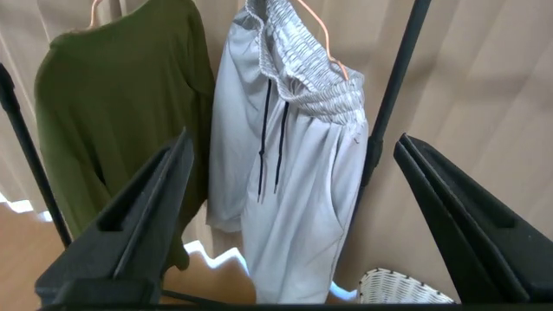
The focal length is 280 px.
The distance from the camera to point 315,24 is 60cm.
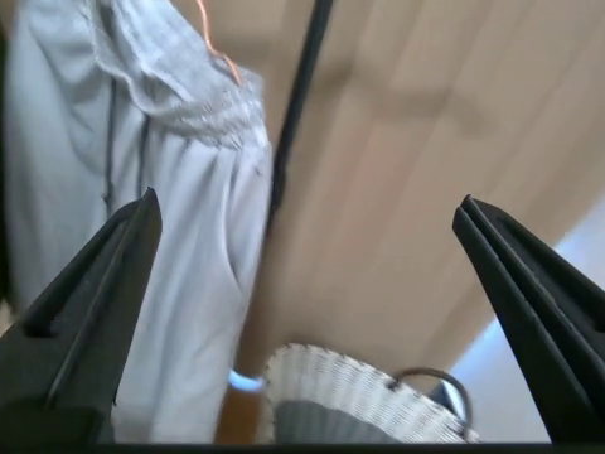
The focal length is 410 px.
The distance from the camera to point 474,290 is 112cm.
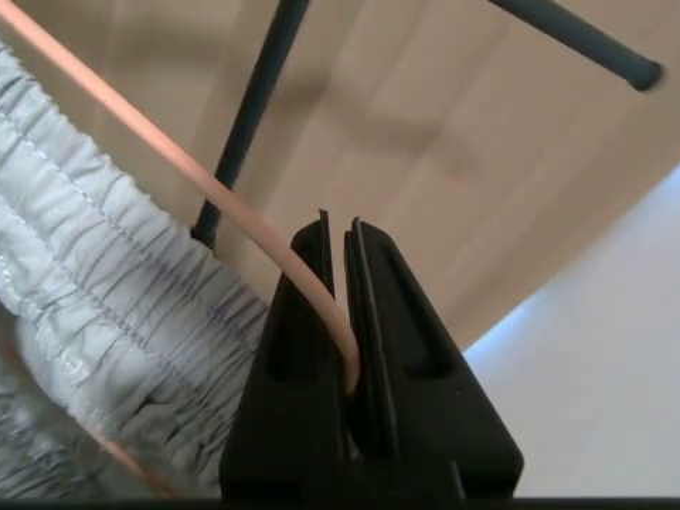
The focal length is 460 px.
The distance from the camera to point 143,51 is 53cm.
